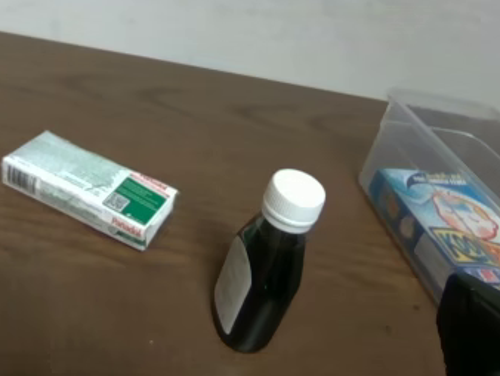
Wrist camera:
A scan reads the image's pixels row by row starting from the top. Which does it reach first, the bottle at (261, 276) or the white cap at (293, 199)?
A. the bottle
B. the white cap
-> B
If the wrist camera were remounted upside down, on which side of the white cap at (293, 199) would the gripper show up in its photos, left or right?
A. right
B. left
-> A
